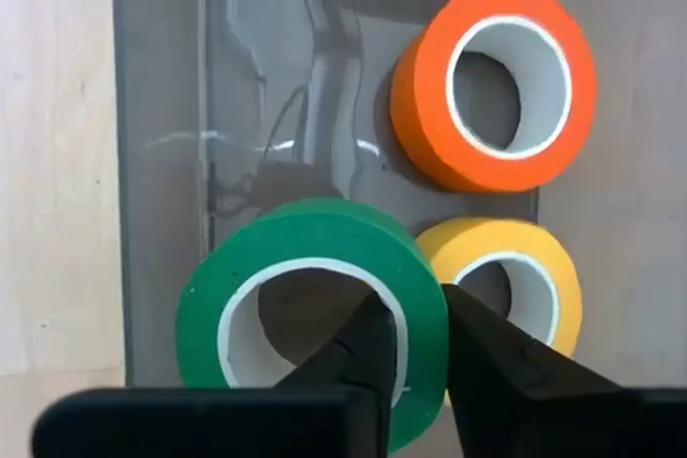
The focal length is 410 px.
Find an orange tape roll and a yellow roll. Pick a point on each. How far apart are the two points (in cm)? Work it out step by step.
Orange tape roll: pixel (523, 32), depth ≈ 12.6 cm
Yellow roll: pixel (467, 242), depth ≈ 12.5 cm
Difference across the image ≈ 6.7 cm
Depth difference = 12.6 - 12.5 = 0.1 cm
Straight-line distance = √(difference across the image² + depth difference²) = √(6.7² + 0.1²) = 6.7 cm
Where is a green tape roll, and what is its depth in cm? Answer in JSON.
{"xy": [331, 234], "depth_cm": 8.3}
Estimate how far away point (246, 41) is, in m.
0.132
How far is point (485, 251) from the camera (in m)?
0.126
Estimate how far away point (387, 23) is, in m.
0.143
